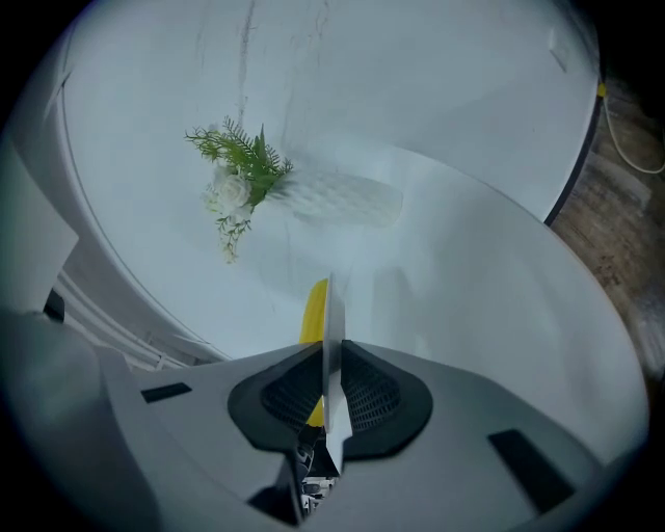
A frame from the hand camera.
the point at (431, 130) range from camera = 23.1 cm
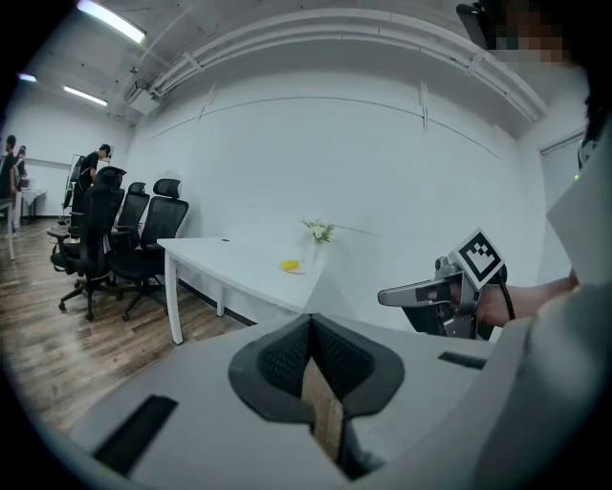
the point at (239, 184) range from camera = 116.7 cm
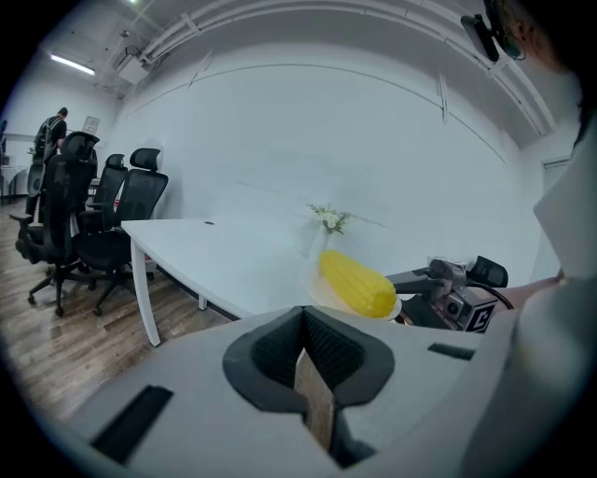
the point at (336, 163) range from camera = 78.2 cm
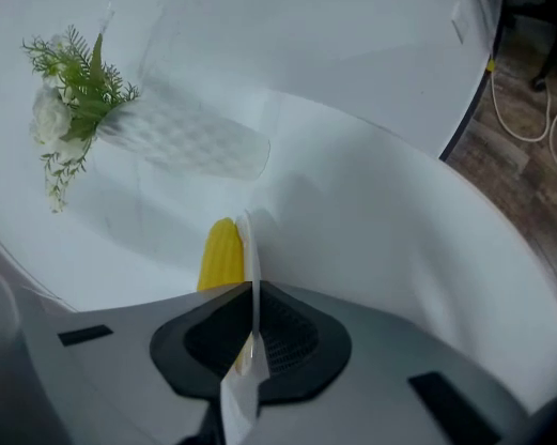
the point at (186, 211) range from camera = 37.9 cm
